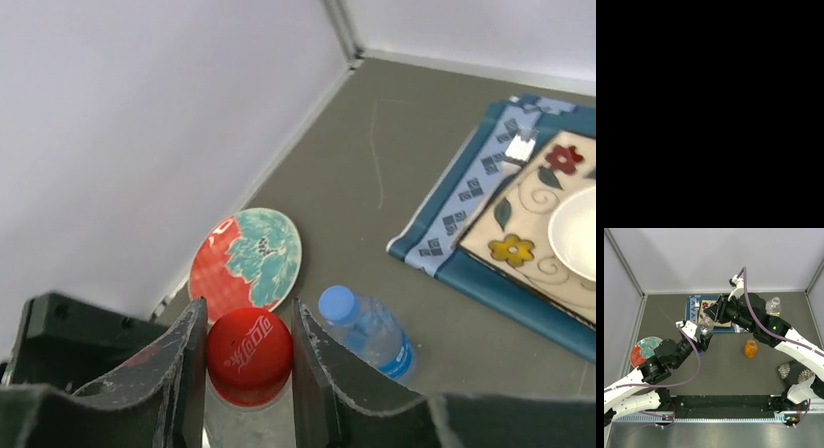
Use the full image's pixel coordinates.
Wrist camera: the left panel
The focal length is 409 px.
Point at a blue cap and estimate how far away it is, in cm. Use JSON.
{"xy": [337, 301], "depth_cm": 35.1}
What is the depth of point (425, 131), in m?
0.656
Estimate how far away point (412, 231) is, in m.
0.583
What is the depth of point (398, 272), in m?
0.570
